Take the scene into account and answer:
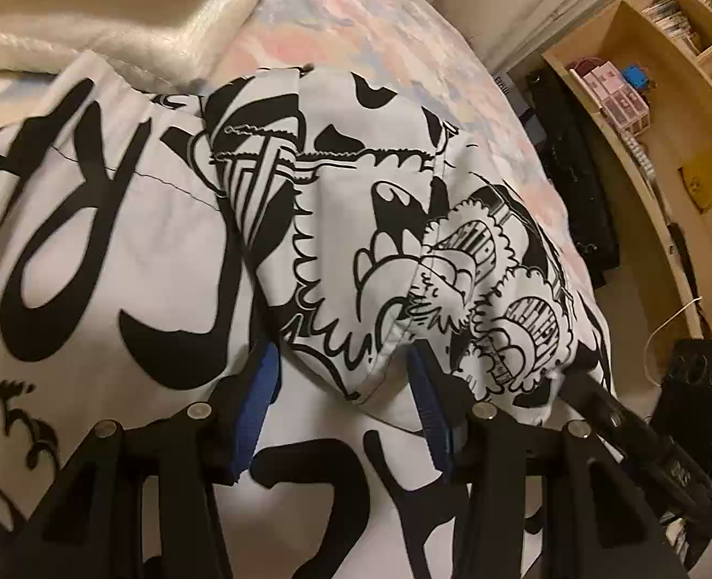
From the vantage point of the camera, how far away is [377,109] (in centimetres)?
12.4

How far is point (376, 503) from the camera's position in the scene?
0.397 feet

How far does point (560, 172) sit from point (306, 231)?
1.338 m

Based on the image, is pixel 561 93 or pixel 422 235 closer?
pixel 422 235

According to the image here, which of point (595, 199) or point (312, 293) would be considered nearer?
point (312, 293)

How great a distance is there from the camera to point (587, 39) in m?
0.901

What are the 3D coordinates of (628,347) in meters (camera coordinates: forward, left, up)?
(1.051, -1.132, -0.267)

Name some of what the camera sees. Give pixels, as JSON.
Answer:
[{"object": "pastel floral cover", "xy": [353, 23]}]

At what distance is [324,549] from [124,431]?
8.8 centimetres

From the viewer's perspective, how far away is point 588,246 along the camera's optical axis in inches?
40.09

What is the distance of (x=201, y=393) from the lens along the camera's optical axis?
10.1 centimetres

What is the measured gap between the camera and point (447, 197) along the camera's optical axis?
127 millimetres

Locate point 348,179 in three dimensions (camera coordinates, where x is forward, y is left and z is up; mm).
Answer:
(121, 3, 41)

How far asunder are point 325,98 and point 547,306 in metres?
0.124

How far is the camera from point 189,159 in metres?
0.122

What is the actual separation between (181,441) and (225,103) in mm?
129

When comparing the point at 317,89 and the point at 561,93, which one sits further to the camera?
the point at 561,93

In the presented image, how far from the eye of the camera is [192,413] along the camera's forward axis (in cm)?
7.2
